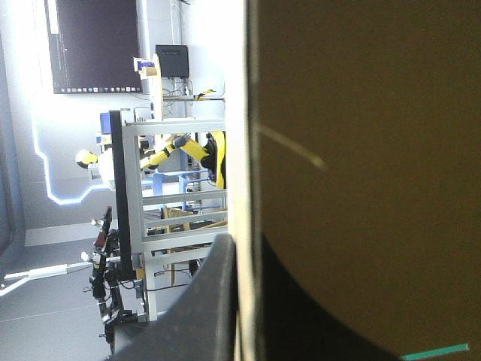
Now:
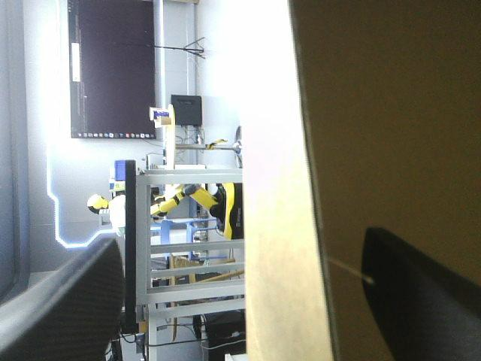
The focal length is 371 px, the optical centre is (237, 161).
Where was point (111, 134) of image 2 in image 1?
[96, 89]
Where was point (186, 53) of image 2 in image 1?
[169, 0]
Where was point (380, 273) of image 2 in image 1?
on the gripper
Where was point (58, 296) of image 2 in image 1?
on the gripper
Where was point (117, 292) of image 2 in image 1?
on the gripper
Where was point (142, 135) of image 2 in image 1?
[128, 89]
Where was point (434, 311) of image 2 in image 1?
on the gripper
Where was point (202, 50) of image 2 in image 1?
out of view
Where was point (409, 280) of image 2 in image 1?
on the gripper
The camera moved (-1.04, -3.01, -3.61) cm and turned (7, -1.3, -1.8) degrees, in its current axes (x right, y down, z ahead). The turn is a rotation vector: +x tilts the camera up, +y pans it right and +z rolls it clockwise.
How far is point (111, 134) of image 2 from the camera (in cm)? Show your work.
Same point in image 1: (96, 89)
Lens distortion: small
Without the rotation = (96, 89) rotated by (-7, 1.3, 1.8) degrees = (109, 131)
Disparity in y = 131 - 134 = -3 px, too small to triangulate
Estimated depth ~ 446.5 cm
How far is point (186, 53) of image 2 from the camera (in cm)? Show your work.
Same point in image 1: (169, 0)
Lens distortion: small
Without the rotation = (169, 0) rotated by (-7, 1.3, 1.8) degrees = (185, 50)
Disparity in y = 50 - 53 = -3 px, too small to triangulate
Estimated depth ~ 478.7 cm
